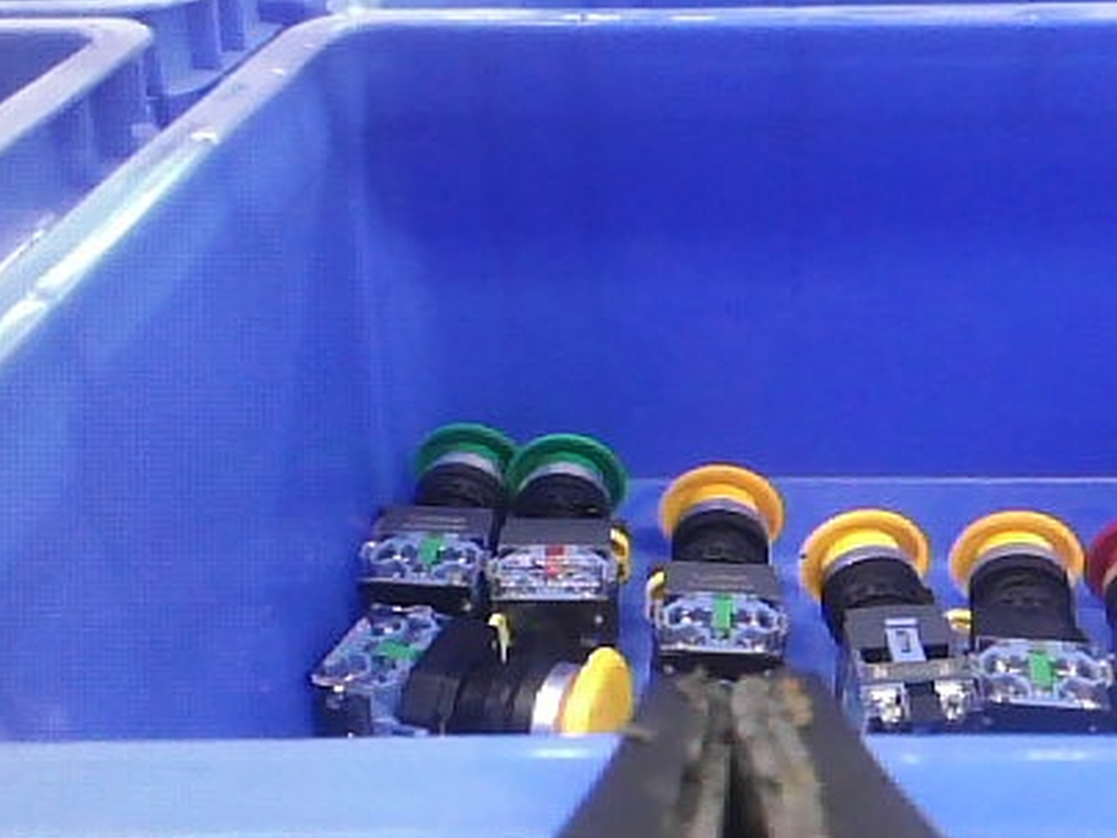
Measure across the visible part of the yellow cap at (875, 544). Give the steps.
True size ≈ 3.5 cm
Edges: (800, 562), (921, 534)
Size in the image = sqrt((921 - 800)^2 + (562 - 534)^2) = 124 px
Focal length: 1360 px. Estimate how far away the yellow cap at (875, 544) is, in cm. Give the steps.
Distance from the camera = focal length * true size / size in the image = 1360 * 3.5 / 124 = 38.4 cm
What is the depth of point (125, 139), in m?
0.382
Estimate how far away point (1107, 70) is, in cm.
39.5
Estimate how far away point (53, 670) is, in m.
0.224
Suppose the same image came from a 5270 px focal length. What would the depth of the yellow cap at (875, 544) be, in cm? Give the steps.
Distance from the camera = focal length * true size / size in the image = 5270 * 3.5 / 124 = 148.8 cm
